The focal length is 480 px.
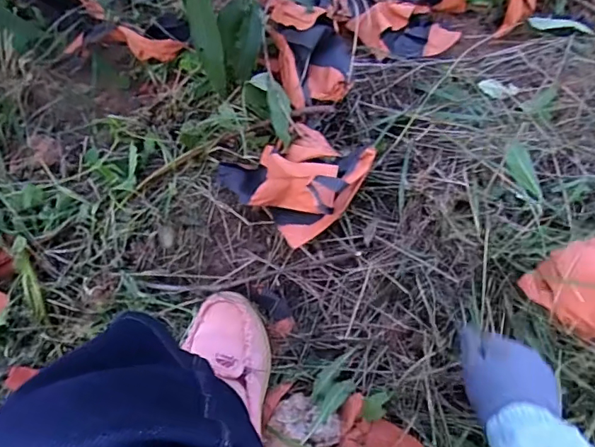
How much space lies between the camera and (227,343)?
0.567 meters

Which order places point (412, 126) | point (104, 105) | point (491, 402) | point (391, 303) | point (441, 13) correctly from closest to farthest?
1. point (491, 402)
2. point (391, 303)
3. point (412, 126)
4. point (104, 105)
5. point (441, 13)

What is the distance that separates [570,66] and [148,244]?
2.243 feet

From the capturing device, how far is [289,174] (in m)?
0.596

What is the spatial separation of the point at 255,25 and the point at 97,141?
0.929 feet

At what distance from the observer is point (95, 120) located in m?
0.709

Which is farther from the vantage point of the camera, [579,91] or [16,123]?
[579,91]

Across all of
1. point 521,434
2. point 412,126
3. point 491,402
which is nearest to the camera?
point 521,434

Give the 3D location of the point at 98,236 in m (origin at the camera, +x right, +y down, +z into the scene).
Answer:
(-0.260, 0.017, 0.631)

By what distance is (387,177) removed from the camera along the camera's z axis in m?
0.631

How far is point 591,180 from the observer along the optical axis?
0.580 m

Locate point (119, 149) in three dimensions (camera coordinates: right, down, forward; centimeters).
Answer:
(-24.4, -10.2, 66.1)

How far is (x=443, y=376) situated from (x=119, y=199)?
0.457m

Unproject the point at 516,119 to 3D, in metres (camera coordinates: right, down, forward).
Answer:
(0.306, -0.145, 0.677)

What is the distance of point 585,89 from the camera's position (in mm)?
737

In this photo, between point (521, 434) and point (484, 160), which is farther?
point (484, 160)

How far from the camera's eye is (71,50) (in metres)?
0.760

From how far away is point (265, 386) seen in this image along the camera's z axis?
0.576m

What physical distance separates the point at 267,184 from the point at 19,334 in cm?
35.4

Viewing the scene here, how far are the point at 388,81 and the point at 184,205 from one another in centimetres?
36.0

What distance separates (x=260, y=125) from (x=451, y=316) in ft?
1.159

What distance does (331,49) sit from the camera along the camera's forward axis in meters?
0.697

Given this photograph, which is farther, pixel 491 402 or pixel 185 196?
pixel 185 196
